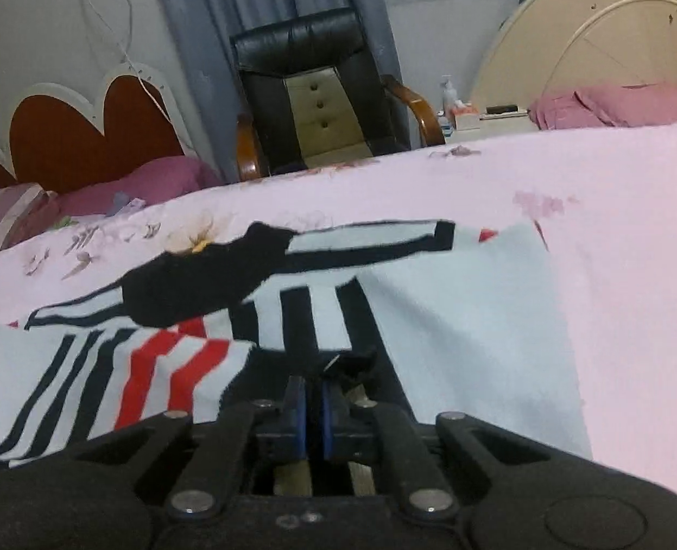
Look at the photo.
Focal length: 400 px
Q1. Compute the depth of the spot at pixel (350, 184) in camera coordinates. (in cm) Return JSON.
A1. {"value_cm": 37.7}

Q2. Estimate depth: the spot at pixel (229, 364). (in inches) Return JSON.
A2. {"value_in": 8.7}

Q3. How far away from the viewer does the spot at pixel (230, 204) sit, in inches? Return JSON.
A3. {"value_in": 15.8}

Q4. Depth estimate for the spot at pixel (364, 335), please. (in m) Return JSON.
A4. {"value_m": 0.223}

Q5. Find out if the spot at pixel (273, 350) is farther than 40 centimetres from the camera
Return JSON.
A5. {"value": false}

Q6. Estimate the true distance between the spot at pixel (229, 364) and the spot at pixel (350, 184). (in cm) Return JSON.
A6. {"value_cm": 21.9}

